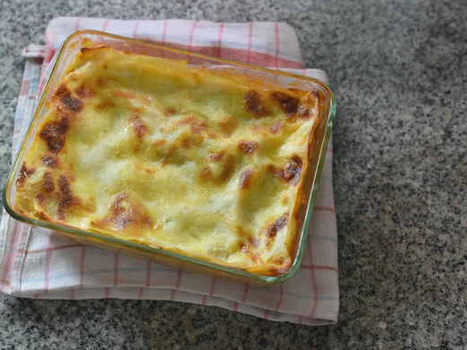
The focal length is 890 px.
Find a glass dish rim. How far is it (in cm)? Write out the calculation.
Location: (150, 248)
Endpoints: (21, 146), (315, 192)
Size in the image = √((315 - 21)² + (192 - 146)²) = 298 px
True size ≈ 22.7 cm
Depth = focal length · true size / size in the image = 890 · 22.7 / 298 = 67.8 cm
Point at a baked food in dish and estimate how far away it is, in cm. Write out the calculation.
Location: (174, 157)
Endpoints: (36, 133), (303, 182)
Size in the image = √((303 - 36)² + (182 - 133)²) = 271 px
True size ≈ 22.6 cm
Depth = focal length · true size / size in the image = 890 · 22.6 / 271 = 74.2 cm
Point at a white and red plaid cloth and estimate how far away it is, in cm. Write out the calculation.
Location: (139, 276)
Endpoints: (4, 214), (333, 198)
Size in the image = √((333 - 4)² + (214 - 198)²) = 329 px
True size ≈ 27.7 cm
Depth = focal length · true size / size in the image = 890 · 27.7 / 329 = 74.9 cm
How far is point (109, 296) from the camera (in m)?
0.751
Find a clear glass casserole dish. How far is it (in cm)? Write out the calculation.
Location: (194, 125)
Endpoints: (22, 144), (321, 160)
Size in the image = √((321 - 22)² + (160 - 144)²) = 299 px
True size ≈ 24.8 cm
Depth = focal length · true size / size in the image = 890 · 24.8 / 299 = 73.8 cm
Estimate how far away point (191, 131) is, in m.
0.756
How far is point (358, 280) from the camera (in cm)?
76.9
